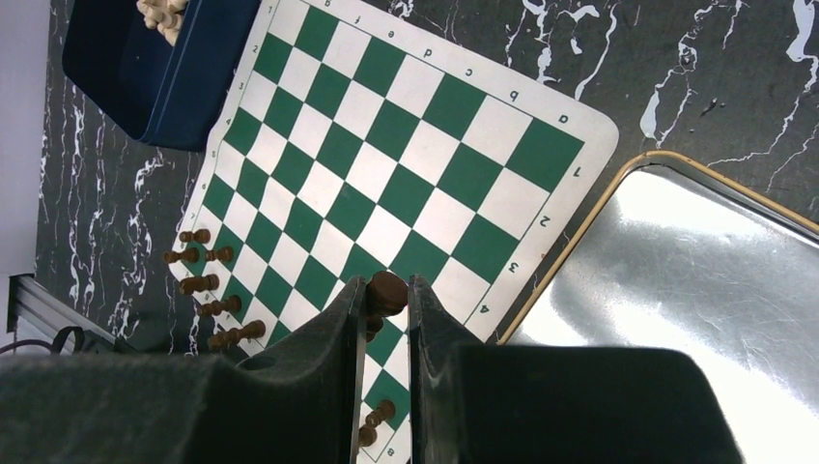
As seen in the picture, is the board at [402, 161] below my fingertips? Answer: no
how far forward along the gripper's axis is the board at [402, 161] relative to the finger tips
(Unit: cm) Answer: 16.8
